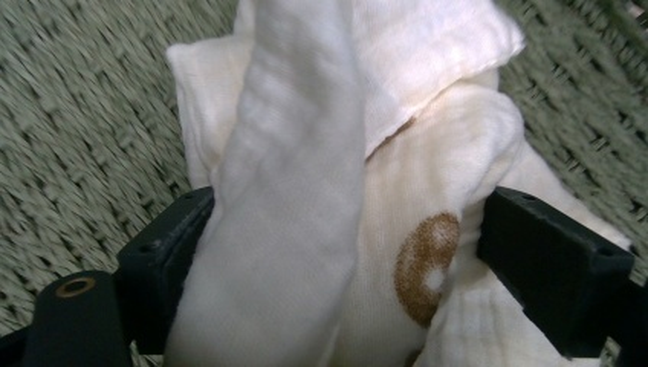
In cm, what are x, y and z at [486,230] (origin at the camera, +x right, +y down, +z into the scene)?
(4.5, 1.3, 9.1)

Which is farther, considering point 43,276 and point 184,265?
point 43,276

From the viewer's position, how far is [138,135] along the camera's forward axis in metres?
0.120

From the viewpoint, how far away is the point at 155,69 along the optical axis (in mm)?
121

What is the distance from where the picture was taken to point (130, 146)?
0.120m

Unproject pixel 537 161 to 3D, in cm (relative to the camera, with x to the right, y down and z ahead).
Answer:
(6.3, -0.7, 9.8)

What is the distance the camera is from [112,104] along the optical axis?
12.1 cm

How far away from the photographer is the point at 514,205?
8.2 cm

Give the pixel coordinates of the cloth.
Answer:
(359, 190)

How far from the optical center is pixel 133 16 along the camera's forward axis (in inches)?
4.76

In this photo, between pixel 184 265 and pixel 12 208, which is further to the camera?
pixel 12 208

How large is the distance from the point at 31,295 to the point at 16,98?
73 millimetres

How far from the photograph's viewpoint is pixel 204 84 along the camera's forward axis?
9.2 centimetres

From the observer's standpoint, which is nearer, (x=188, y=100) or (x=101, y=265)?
(x=188, y=100)

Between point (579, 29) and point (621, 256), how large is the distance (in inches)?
3.31

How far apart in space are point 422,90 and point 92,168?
0.384 ft

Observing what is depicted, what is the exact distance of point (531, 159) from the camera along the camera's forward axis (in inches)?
3.75

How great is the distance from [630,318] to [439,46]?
0.231ft

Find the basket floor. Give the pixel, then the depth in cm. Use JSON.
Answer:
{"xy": [83, 138], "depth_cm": 12.1}
